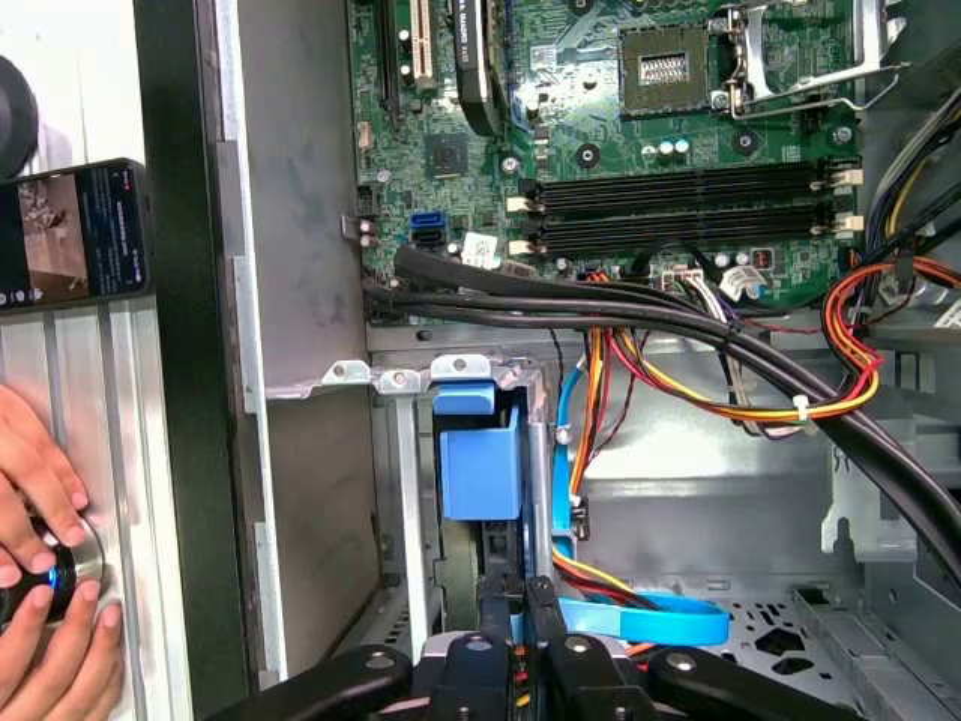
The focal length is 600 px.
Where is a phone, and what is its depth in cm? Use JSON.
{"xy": [75, 224], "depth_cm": 34.6}
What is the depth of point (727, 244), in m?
0.284
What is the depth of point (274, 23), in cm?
23.3
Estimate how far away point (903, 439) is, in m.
0.244
